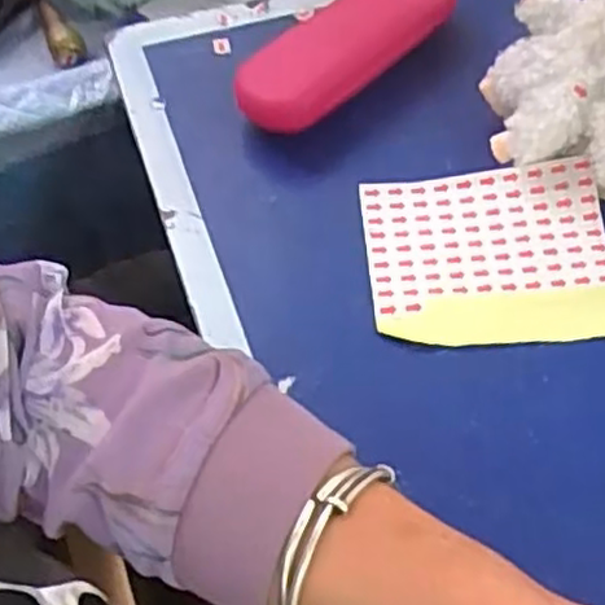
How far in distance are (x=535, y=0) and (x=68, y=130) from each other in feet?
0.917

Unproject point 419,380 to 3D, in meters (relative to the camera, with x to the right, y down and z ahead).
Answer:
(0.053, 0.035, 0.384)

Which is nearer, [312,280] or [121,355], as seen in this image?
[121,355]

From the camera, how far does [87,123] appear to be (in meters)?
0.527

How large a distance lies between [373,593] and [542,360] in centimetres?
15.9

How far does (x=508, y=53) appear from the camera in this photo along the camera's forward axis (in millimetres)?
442

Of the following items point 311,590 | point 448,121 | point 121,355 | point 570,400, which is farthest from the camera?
point 448,121

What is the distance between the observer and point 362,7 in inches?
18.69

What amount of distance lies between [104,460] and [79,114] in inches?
10.89

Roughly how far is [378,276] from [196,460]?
0.150 metres

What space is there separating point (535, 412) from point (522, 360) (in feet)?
0.086

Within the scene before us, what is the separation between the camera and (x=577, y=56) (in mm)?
408

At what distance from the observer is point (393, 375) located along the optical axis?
38.7cm

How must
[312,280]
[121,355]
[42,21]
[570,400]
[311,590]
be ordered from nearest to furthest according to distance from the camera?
[311,590], [121,355], [570,400], [312,280], [42,21]

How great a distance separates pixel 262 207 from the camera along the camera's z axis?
0.448 m

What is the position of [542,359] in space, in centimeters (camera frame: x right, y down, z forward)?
(11.2, 2.7, 39.1)

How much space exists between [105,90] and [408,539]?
35.1cm

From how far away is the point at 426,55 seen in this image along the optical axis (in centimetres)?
49.4

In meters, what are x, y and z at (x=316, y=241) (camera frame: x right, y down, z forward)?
(0.008, -0.031, 0.434)

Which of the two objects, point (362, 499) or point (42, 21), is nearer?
point (362, 499)

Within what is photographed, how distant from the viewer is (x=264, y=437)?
0.312 meters

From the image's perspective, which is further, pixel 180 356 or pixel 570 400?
pixel 570 400

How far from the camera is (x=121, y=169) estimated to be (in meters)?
0.581
